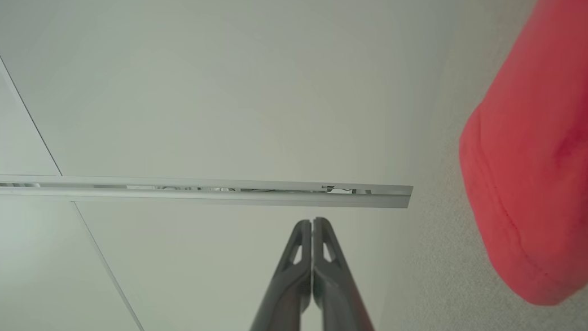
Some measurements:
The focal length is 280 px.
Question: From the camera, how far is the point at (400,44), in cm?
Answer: 57.8 cm.

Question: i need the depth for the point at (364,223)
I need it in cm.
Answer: 78.9 cm.

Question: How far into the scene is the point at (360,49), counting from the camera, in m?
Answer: 0.590 m.

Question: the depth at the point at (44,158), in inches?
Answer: 28.1 in.

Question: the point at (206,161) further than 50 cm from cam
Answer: Yes.

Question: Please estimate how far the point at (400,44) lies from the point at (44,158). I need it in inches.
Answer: 34.5 in.

